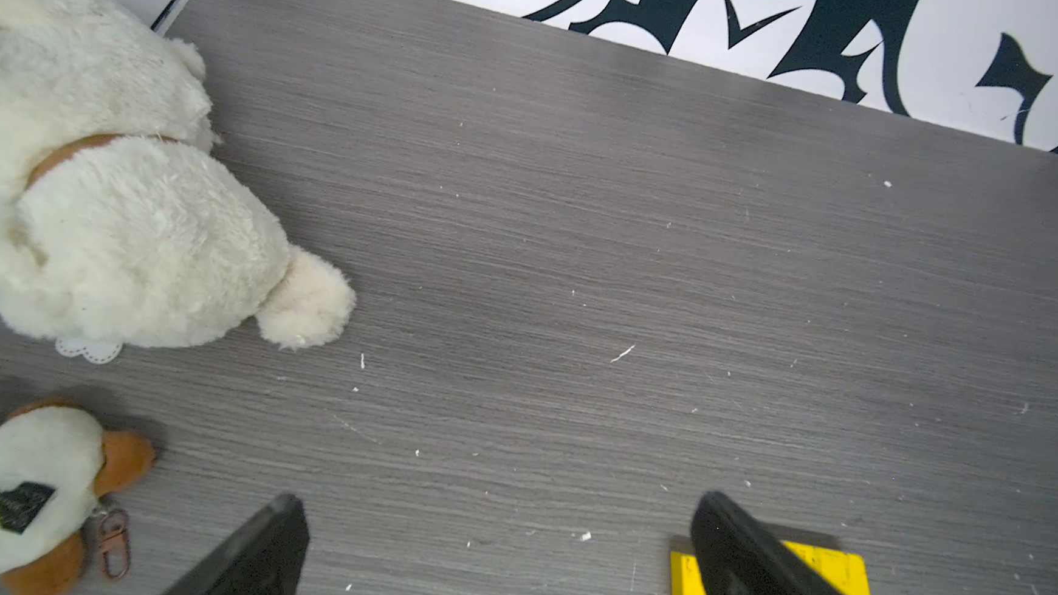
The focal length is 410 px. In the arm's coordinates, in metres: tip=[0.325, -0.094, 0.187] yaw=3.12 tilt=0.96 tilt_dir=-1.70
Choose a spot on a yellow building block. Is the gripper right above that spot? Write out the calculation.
Yellow building block: pixel (843, 567)
Where the gripper would land: (445, 517)
Offset right in the image ≈ 0.248 m
Offset up in the image ≈ -0.027 m
Image right, in the arm's axes = (cos(yaw), sin(yaw)) = (cos(3.12), sin(3.12)) = (-1.000, 0.022)
Image up, in the arm's axes = (-sin(yaw), cos(yaw)) = (-0.022, -1.000)
Move = offset right × image right + offset up × image up = 0.248 × (-1.000, 0.022) + (-0.027) × (-0.022, -1.000) = (-0.247, 0.032) m
New position = tip + move = (0.325, -0.094) + (-0.247, 0.032) = (0.078, -0.062) m
Length of the move = √((-0.247)² + 0.032²) = 0.249 m
Lined up (within 0.02 m)? 0.249 ≥ 0.02, so no
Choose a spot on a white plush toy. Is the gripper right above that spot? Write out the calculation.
White plush toy: pixel (110, 238)
Where the gripper would land: (445, 517)
Offset right in the image ≈ -0.165 m
Offset up in the image ≈ 0.107 m
Image right, in the arm's axes = (cos(yaw), sin(yaw)) = (cos(3.12), sin(3.12)) = (-1.000, 0.022)
Image up, in the arm's axes = (-sin(yaw), cos(yaw)) = (-0.022, -1.000)
Move = offset right × image right + offset up × image up = -0.165 × (-1.000, 0.022) + 0.107 × (-0.022, -1.000) = (0.163, -0.111) m
New position = tip + move = (0.325, -0.094) + (0.163, -0.111) = (0.488, -0.205) m
Length of the move = √(0.163² + (-0.111)²) = 0.197 m
Lined up (within 0.02 m)? 0.197 ≥ 0.02, so no
